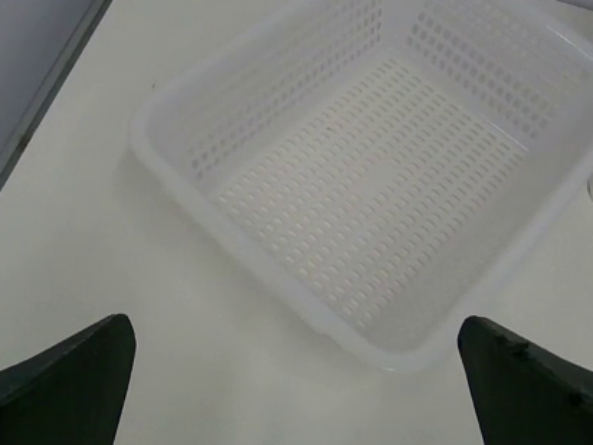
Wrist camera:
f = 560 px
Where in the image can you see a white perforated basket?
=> 278,77
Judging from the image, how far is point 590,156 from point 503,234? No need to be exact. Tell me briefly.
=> The distance from point 590,156 to point 503,234 is 9 cm.
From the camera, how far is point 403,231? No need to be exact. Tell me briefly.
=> In camera coordinates, point 403,231 has a depth of 48 cm.
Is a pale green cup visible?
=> No.
